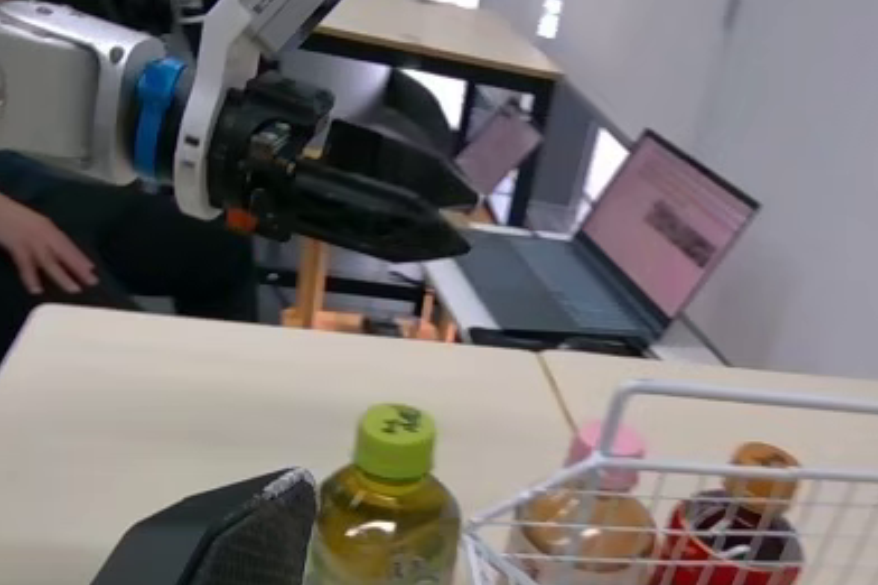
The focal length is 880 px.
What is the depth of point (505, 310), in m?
1.09
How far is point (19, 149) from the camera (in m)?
0.33
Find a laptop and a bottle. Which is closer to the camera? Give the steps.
Laptop: at (614, 281), depth ≈ 124.3 cm
Bottle: at (390, 523), depth ≈ 32.7 cm
Comparison: 32.7 < 124.3
Answer: bottle
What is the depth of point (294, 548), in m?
0.09
